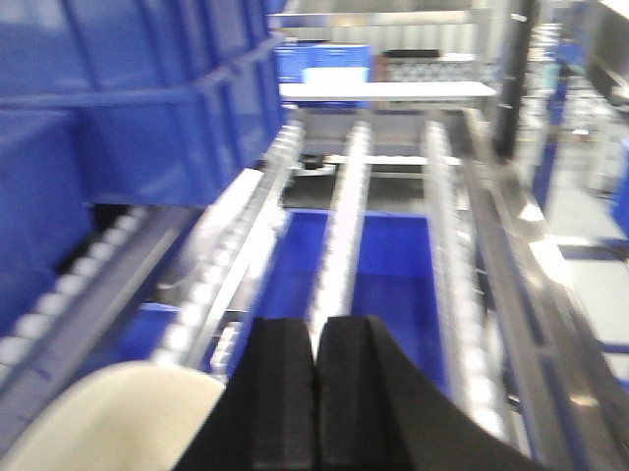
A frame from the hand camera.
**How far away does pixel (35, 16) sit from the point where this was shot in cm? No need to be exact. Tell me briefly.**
57cm from the camera.

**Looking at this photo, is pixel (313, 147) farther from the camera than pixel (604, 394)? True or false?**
true

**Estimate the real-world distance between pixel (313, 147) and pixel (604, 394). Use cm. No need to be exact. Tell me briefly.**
Roughly 74cm.

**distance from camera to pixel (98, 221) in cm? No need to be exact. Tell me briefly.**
About 72cm from the camera.

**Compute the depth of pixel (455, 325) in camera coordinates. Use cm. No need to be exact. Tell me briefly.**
51cm, roughly.

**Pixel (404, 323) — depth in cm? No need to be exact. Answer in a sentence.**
It's roughly 96cm from the lens.

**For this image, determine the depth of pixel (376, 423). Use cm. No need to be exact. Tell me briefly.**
8cm.

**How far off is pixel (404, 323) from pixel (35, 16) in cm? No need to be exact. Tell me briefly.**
~77cm

